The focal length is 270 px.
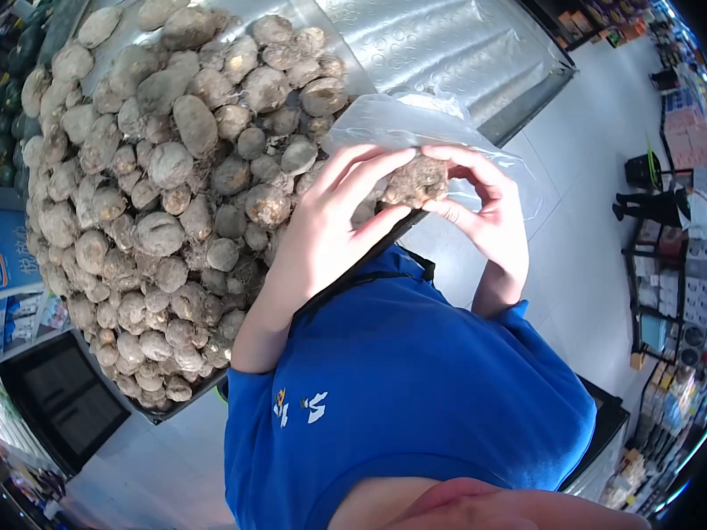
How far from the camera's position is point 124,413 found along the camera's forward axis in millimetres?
1386

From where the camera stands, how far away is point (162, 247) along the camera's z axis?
27.4 centimetres

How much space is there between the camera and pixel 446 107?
364 mm

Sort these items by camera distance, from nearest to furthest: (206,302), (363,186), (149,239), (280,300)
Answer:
1. (363,186)
2. (280,300)
3. (149,239)
4. (206,302)

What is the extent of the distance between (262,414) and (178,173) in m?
0.294

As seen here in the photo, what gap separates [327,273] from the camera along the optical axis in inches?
8.17

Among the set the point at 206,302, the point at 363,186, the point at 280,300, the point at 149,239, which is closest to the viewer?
the point at 363,186

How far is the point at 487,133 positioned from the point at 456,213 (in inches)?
16.86

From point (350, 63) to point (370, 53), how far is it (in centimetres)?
9.3

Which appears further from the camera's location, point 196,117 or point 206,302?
point 206,302

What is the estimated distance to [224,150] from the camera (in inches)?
12.19

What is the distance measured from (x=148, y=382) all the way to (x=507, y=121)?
0.953 metres

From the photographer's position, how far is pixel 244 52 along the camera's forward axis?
240 mm

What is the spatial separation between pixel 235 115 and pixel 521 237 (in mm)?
347

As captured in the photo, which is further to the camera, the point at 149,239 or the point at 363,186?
the point at 149,239

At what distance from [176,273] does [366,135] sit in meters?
0.295

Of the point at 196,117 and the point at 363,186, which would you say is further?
the point at 196,117

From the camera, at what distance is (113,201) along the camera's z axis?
0.806ft

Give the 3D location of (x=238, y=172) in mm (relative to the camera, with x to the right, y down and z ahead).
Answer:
(-152, -123, 323)

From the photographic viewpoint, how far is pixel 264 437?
0.219 meters

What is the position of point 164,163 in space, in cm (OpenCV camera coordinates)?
(-21.6, -11.5, 24.0)

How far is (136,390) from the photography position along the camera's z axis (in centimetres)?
39.5

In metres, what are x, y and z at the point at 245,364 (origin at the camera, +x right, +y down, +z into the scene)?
(-0.126, 0.119, 0.287)
